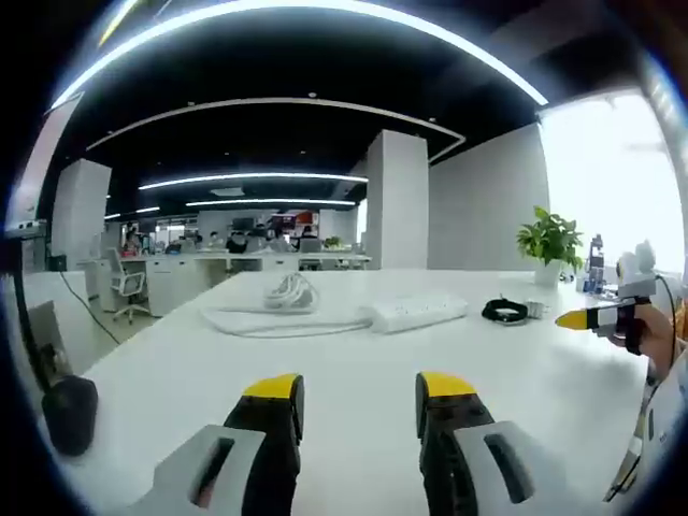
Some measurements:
What's the distance between pixel (276, 359) and pixel (269, 397)?
A: 16.0 centimetres B: 9.8 centimetres
A

Quick check: how far is pixel (171, 290) from pixel (272, 370)?
A: 929.7 centimetres B: 395.0 centimetres C: 606.0 centimetres D: 257.5 centimetres
D

If I'm looking through this camera, how far away is pixel (502, 252)?
A: 241.3 centimetres B: 169.4 centimetres C: 343.8 centimetres D: 489.7 centimetres
A

